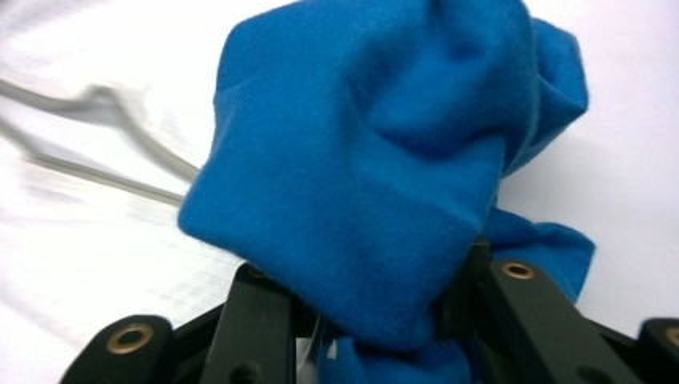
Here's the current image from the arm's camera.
Query: I need to know if the spot at (37, 100) is closer than 10 centimetres to the camera. Write 1 for yes and 0 for no.
Result: 0
Query: Does the spot at (31, 330) appear deeper in the image than the spot at (397, 188)? Write 1 for yes and 0 for no.
Result: 1
Query: Using depth, how far is the spot at (490, 181) from the spot at (31, 330)? No need to be exact. Say it as you would aloud.
Result: sixteen centimetres
Query: Quick one: depth of the spot at (301, 260)? No need to be exact. Say it as you would aloud.
Result: six centimetres
Query: camera to the spot at (490, 181) distance pls
No need to be exact. Say it as you would aloud.
Result: seven centimetres
